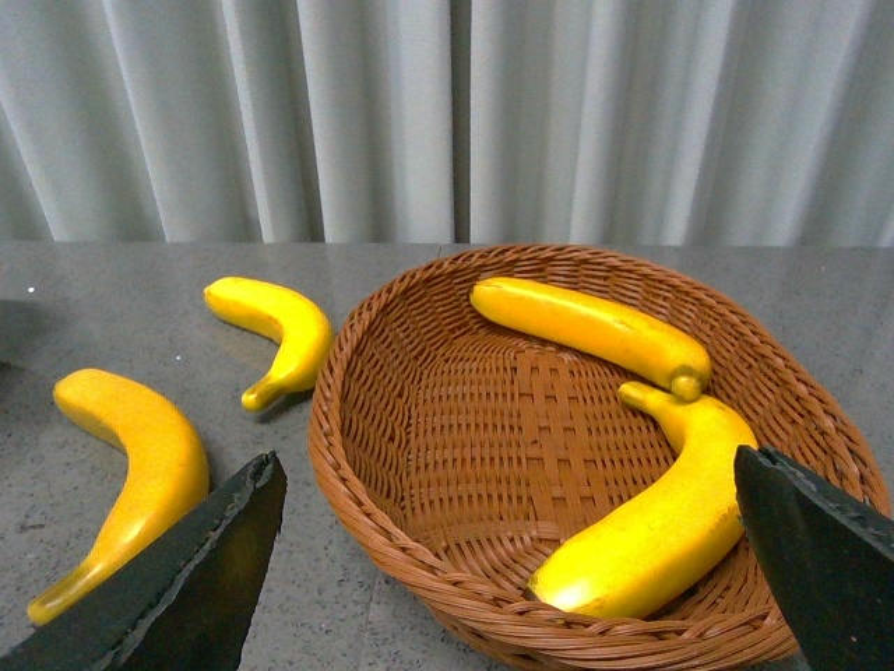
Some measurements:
### In this picture, the yellow banana @ (606, 329) is left of the gripper or right?
right

### How far are the pincers' tips from the banana basket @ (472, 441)?
231mm

### How far forward must the end effector still travel before its fingertips draw even with the yellow banana @ (606, 329)?
254mm

